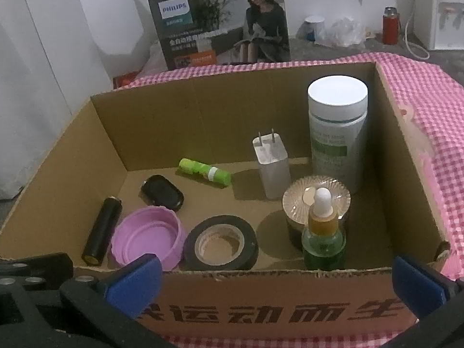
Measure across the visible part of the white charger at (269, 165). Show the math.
Actual size ~ 2.8 cm
Opposite edges: (258, 169), (288, 161)
Apparent size = sqrt((288 - 258)**2 + (169 - 161)**2) = 31 px
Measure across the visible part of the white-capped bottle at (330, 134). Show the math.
Actual size ~ 4.9 cm
Opposite edges: (309, 134), (366, 134)
Apparent size = 366 - 309 = 57 px
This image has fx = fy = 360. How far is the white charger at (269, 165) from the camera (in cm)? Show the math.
Distance = focal length * actual size / apparent size = 360 * 2.8 / 31 = 32.5 cm
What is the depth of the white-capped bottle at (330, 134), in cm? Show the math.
Distance = focal length * actual size / apparent size = 360 * 4.9 / 57 = 30.9 cm
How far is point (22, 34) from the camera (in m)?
1.02
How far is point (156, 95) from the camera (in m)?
0.35
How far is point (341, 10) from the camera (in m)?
1.67
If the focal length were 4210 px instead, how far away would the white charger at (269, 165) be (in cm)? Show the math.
Distance = focal length * actual size / apparent size = 4210 * 2.8 / 31 = 380.3 cm
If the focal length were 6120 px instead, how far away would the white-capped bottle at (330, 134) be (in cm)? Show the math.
Distance = focal length * actual size / apparent size = 6120 * 4.9 / 57 = 526.1 cm
